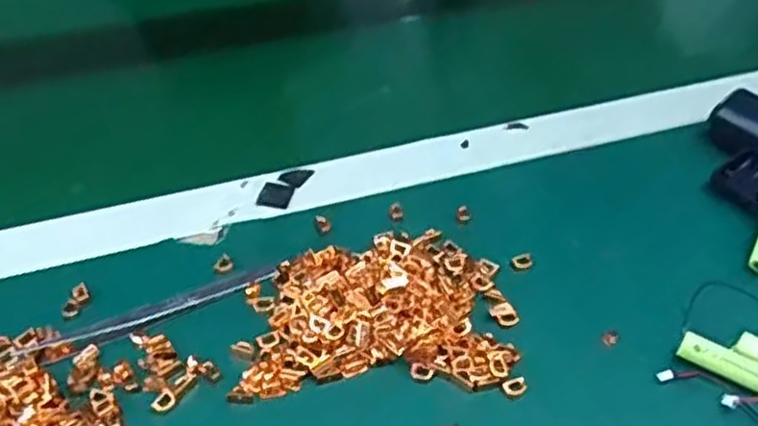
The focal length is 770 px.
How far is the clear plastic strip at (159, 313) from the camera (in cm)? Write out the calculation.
Opposite edges: (18, 354), (277, 267)
Actual size ≈ 14.8 cm
Size in pixels = √((277 − 18)² + (354 − 267)²) = 273 px
Depth = focal length × actual size / size in pixels = 770 × 14.8 / 273 = 41.7 cm
